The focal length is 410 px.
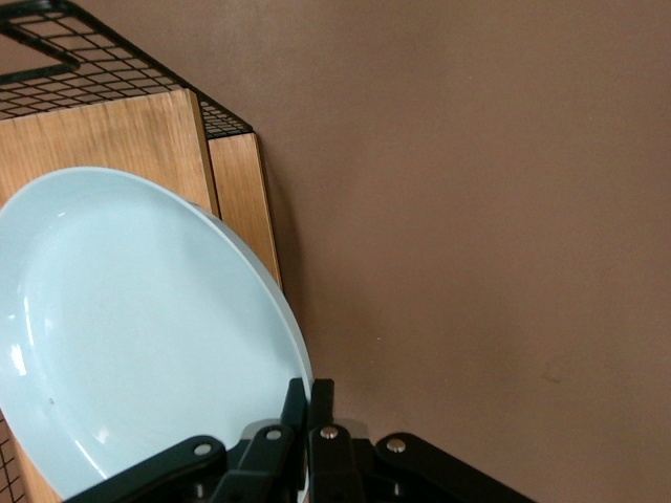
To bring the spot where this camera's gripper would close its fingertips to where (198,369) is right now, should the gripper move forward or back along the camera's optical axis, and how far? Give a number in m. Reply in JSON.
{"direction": "forward", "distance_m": 0.033}

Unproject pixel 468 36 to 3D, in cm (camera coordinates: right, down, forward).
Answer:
(11.5, -19.2, 35.5)

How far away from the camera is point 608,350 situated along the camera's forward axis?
1.278ft

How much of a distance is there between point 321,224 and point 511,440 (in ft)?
0.954

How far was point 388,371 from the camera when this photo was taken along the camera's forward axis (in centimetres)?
40.1

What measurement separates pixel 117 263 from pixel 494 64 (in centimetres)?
34.1

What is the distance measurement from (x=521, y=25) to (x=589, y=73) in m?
0.075

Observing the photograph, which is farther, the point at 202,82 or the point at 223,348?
the point at 202,82

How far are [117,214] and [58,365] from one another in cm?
9.8

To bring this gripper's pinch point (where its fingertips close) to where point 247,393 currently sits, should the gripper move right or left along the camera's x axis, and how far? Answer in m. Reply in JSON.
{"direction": "left", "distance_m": 0.032}

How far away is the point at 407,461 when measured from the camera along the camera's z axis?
0.102 metres

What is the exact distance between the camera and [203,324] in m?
0.190

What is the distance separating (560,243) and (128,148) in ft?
1.196

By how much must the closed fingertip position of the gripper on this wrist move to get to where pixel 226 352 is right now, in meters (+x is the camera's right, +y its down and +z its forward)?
(-0.041, -0.013, 0.026)

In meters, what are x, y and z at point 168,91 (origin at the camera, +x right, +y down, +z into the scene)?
(-0.091, -0.087, 0.216)

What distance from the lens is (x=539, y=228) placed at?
1.242 ft

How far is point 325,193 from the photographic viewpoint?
14.93 inches

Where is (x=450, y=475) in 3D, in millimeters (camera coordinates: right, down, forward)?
(27, 53, 96)

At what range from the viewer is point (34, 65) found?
36.8 cm

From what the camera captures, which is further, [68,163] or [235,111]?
[235,111]

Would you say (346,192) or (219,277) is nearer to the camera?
(219,277)

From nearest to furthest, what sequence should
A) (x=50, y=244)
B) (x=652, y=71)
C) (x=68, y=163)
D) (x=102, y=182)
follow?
(x=102, y=182) → (x=50, y=244) → (x=68, y=163) → (x=652, y=71)

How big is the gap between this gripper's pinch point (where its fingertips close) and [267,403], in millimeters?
34

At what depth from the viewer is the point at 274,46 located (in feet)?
1.185

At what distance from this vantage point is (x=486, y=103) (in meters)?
0.363

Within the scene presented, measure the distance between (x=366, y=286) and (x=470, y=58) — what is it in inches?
8.91

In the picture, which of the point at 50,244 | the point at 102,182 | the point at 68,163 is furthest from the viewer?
the point at 68,163
